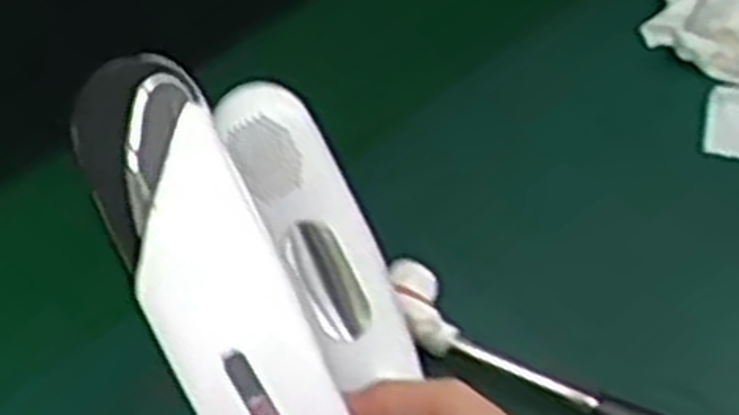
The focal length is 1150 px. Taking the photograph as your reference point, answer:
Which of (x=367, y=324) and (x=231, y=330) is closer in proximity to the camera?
(x=231, y=330)

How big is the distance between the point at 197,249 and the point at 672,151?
40.4 cm

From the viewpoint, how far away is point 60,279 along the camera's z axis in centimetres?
59.0

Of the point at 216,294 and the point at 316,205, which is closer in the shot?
the point at 216,294

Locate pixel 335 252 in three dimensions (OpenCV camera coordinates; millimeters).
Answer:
(-16, 21, 535)

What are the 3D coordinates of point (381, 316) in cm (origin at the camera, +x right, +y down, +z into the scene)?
(0.5, 5.2, 54.5)

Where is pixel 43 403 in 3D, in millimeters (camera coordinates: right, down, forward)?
(-176, 106, 611)

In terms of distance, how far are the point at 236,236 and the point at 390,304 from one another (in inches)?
6.60

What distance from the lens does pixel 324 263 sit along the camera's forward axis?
53.7cm

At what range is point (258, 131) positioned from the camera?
52.7cm

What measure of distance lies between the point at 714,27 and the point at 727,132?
0.227ft

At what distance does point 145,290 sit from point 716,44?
438 mm

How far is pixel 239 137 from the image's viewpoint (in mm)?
525

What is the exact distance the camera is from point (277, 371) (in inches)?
15.15

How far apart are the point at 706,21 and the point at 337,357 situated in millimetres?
333

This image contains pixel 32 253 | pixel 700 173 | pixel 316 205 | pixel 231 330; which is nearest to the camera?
pixel 231 330

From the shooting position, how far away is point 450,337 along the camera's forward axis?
57.1 centimetres

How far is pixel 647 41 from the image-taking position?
73.2 cm

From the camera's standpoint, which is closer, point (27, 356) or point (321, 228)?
point (321, 228)

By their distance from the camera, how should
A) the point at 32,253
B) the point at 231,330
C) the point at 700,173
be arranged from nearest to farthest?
the point at 231,330 < the point at 32,253 < the point at 700,173

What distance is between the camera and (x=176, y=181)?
1.291 feet

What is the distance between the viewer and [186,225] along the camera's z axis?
39.3 cm

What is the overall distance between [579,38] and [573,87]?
3.1 centimetres
